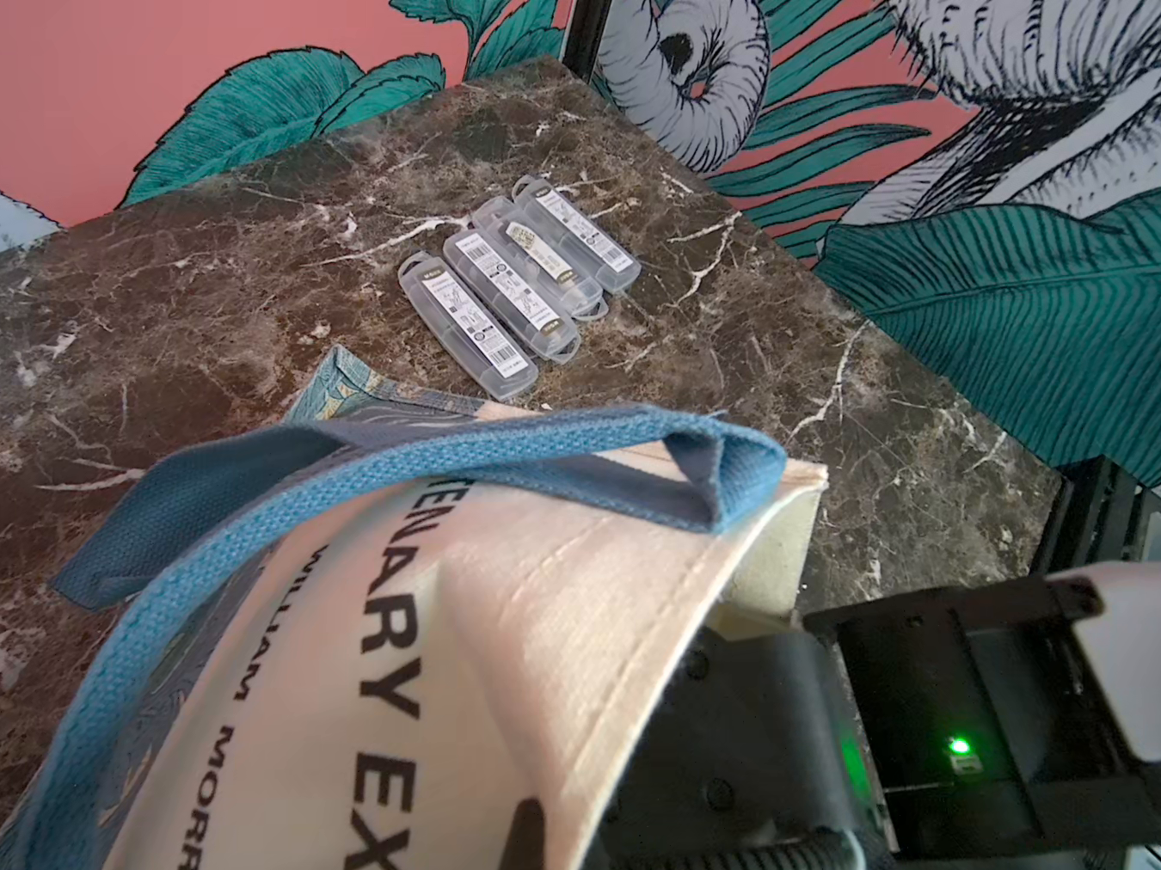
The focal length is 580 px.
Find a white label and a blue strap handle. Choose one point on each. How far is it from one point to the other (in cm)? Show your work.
White label: at (449, 291), depth ≈ 46.0 cm
Blue strap handle: at (524, 453), depth ≈ 12.7 cm
Difference across the image ≈ 16.3 cm
Depth difference = 46.0 − 12.7 = 33.3 cm
Straight-line distance = √(difference across the image² + depth difference²) = √(16.3² + 33.3²) = 37.1 cm
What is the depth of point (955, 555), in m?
0.493
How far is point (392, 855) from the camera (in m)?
0.100
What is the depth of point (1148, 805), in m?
0.132
